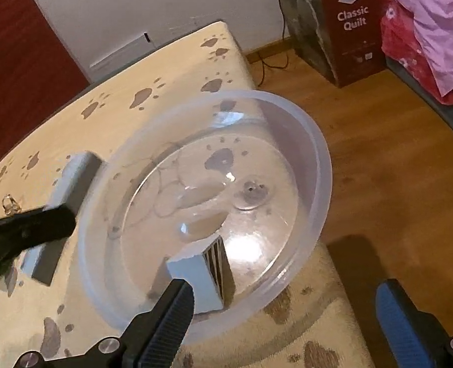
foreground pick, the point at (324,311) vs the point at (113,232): The point at (324,311).
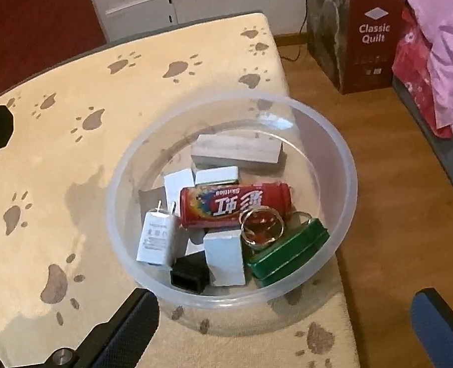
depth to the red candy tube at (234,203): 24 centimeters.
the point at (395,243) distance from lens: 90 centimeters.
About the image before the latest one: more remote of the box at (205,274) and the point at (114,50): The point at (114,50).
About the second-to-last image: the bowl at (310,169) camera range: 21 centimeters.
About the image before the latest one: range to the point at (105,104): 48 centimeters.
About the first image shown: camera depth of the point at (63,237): 17 centimeters.
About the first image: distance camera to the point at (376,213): 91 centimeters.
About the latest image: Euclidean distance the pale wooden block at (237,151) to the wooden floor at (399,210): 90 centimeters.
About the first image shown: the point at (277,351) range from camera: 17 centimeters.
